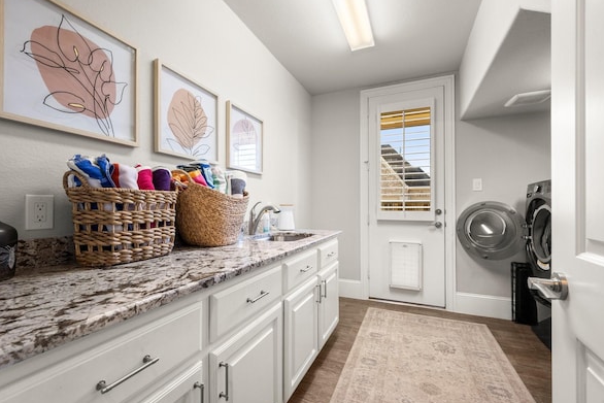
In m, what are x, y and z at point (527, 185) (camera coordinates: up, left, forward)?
(0.15, -2.10, 2.70)

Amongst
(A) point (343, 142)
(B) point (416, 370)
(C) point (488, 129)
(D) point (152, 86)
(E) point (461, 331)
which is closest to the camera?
(D) point (152, 86)

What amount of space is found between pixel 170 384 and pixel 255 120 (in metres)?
1.94

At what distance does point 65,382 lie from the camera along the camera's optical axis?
1.57 ft

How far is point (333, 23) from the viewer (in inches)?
86.5

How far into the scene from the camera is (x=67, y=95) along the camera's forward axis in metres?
1.04

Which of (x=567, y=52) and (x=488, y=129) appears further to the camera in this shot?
(x=488, y=129)

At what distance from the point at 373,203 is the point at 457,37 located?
1680 mm

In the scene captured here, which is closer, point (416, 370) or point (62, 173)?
point (62, 173)

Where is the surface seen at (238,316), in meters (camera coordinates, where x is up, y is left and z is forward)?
(-0.40, 0.22, 0.97)

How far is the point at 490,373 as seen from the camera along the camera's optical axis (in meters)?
1.79

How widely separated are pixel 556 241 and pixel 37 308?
1.17 metres

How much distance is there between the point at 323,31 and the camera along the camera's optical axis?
2.29m

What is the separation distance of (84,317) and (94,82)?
3.34ft

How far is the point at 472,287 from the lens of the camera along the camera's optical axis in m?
2.84

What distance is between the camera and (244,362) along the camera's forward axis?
1.00 metres

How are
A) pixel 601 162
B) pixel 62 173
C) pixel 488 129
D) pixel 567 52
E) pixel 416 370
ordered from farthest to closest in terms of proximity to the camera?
pixel 488 129 → pixel 416 370 → pixel 62 173 → pixel 567 52 → pixel 601 162

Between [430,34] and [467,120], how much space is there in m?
0.98

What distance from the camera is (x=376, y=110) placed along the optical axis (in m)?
3.24

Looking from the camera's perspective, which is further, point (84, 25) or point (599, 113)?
point (84, 25)

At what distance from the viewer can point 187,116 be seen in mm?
1588

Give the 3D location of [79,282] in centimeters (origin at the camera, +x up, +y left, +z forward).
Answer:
(-22, 59, 74)

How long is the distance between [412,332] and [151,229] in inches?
87.7
